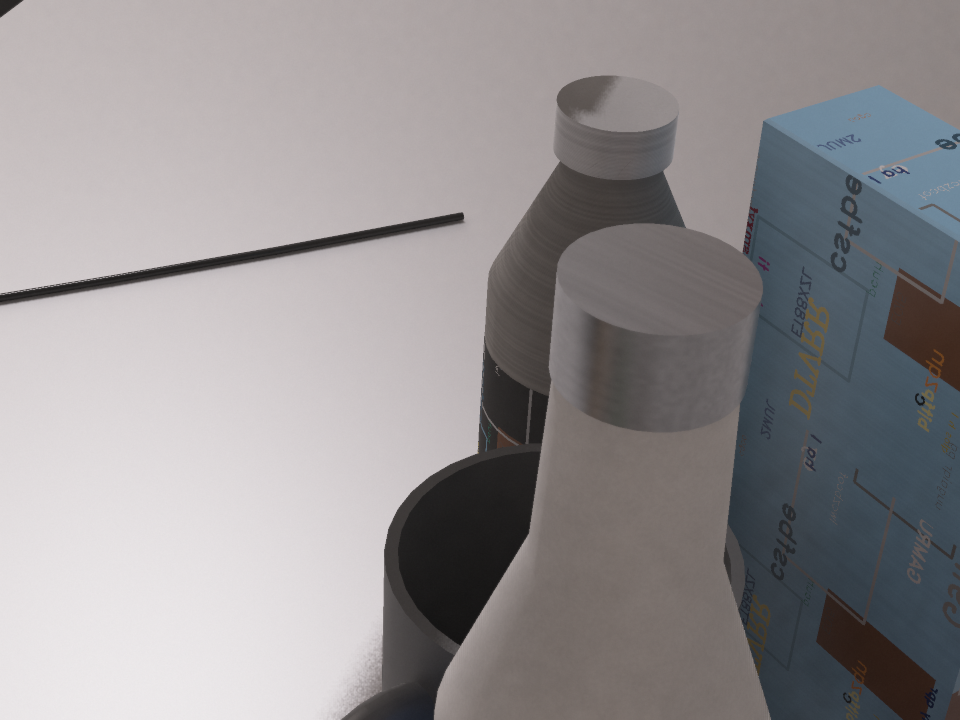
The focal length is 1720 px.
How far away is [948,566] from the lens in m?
0.389

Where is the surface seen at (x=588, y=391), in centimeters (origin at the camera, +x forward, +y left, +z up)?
(24.7, -1.6, -0.5)

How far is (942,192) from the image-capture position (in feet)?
1.220

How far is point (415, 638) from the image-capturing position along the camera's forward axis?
0.363 metres

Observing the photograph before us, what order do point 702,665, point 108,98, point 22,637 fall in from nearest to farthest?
1. point 702,665
2. point 22,637
3. point 108,98

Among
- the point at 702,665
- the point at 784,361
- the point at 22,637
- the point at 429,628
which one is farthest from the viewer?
the point at 22,637

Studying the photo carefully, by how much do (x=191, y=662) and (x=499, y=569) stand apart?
11.7 centimetres

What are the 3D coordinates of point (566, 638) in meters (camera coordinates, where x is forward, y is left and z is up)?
(0.271, -0.014, -0.044)

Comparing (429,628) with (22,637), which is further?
(22,637)

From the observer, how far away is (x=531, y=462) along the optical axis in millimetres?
413

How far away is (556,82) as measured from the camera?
2.674ft

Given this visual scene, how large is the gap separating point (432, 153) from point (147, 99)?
137 mm

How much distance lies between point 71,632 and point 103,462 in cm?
7.9

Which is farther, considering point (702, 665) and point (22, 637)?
point (22, 637)

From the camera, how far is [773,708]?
1.527 ft

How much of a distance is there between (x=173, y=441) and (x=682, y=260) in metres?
0.357

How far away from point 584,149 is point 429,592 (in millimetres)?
114

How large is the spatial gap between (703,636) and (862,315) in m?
0.137

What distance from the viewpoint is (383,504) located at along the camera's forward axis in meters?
0.560

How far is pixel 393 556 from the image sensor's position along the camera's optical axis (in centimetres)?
37.8

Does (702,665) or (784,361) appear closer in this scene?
(702,665)

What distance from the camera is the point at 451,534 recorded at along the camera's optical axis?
0.414 meters

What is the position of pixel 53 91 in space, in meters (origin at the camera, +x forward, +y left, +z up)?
(0.784, 0.195, 0.123)
